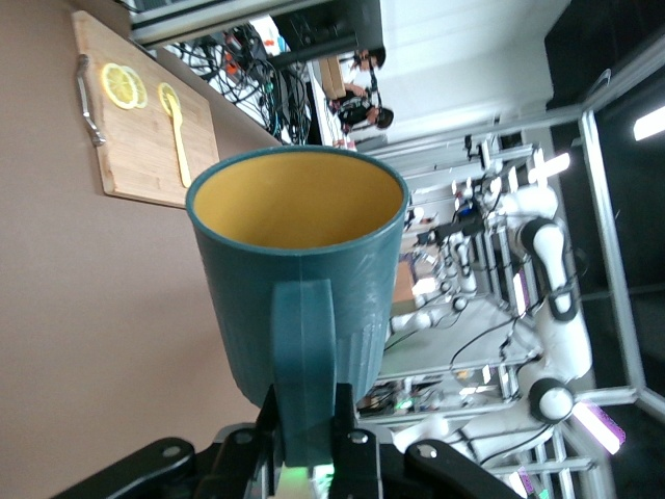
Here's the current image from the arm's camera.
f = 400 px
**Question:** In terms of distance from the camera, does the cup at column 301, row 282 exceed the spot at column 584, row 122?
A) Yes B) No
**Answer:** B

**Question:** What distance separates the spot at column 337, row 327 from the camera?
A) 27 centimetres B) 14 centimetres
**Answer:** B

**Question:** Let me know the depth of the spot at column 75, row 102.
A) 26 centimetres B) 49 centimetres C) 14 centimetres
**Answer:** B

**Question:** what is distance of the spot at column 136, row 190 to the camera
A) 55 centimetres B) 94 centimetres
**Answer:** A

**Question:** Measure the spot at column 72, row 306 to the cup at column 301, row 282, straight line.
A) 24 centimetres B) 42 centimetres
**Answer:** B

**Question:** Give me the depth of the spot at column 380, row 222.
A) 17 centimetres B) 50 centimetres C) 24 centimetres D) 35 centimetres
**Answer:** A

